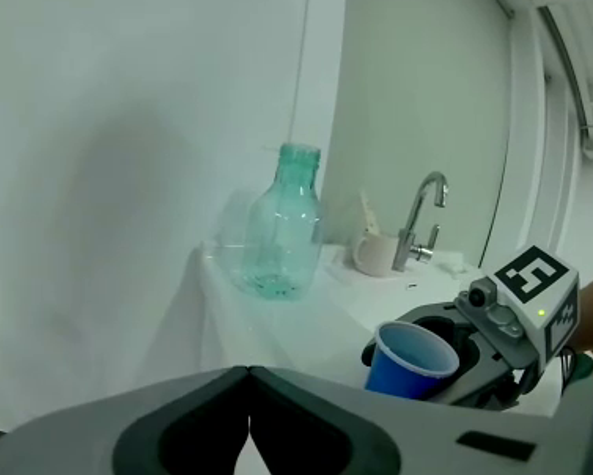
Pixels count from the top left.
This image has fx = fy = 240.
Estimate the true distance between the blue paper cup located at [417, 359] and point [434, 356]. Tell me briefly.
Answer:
Around 16 mm, point to point.
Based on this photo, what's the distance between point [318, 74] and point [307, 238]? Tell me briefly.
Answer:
The distance is about 361 mm.
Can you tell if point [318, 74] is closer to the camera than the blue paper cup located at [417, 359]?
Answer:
no
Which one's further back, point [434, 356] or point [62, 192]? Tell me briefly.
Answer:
Point [62, 192] is the farther one.
